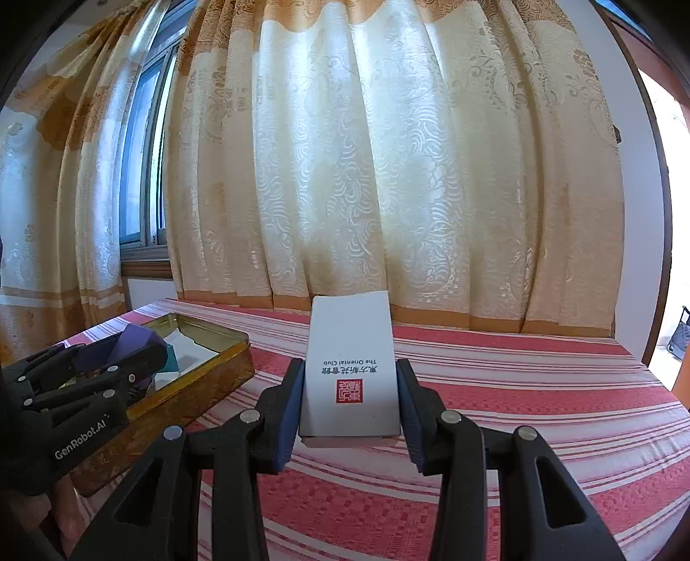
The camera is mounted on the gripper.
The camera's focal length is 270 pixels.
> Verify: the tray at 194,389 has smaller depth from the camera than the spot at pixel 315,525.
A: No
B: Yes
A: No
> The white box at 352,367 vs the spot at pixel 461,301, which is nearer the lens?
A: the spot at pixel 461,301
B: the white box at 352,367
B: the white box at 352,367
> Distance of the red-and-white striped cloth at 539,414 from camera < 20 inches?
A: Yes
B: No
A: Yes
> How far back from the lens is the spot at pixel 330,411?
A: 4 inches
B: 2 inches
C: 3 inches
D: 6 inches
A: 4 inches
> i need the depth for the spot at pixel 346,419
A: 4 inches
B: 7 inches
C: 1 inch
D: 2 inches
A: 4 inches
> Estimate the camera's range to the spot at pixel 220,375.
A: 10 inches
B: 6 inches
A: 10 inches
